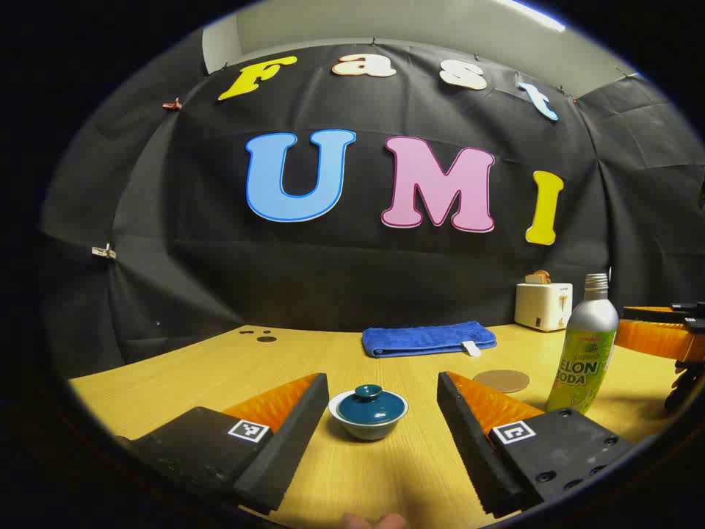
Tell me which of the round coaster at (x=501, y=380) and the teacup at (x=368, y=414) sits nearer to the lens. the teacup
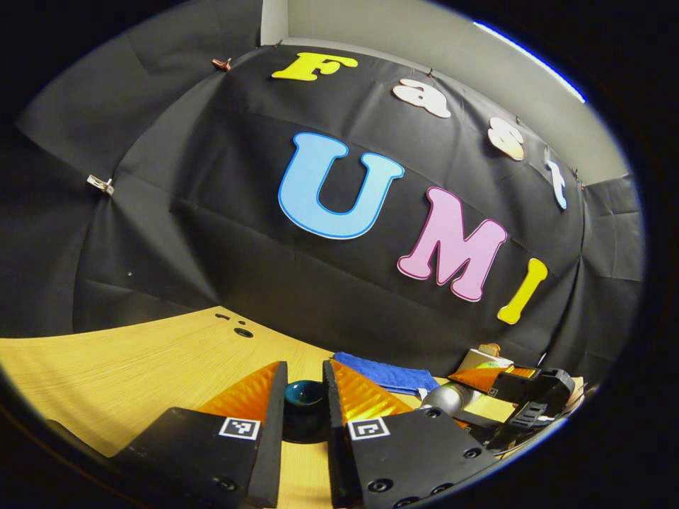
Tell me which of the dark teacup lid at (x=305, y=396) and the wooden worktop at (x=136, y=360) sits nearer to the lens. the dark teacup lid
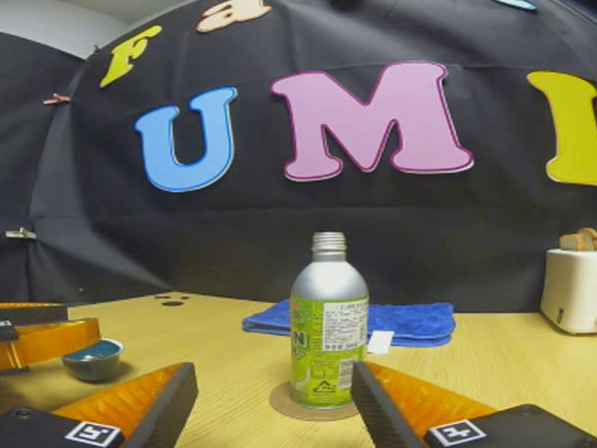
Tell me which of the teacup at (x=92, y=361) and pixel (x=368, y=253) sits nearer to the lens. the teacup at (x=92, y=361)
